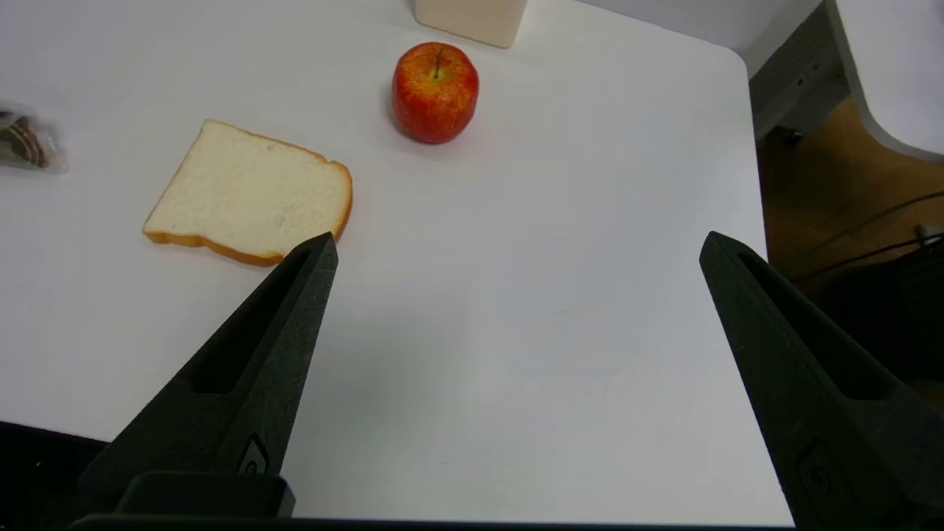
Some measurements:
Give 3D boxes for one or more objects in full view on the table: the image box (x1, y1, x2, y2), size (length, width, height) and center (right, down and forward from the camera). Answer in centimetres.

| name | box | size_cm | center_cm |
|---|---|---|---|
| red apple | [392, 42, 479, 143] | [7.0, 6.5, 7.0] | [-3.4, -14.3, 42.6] |

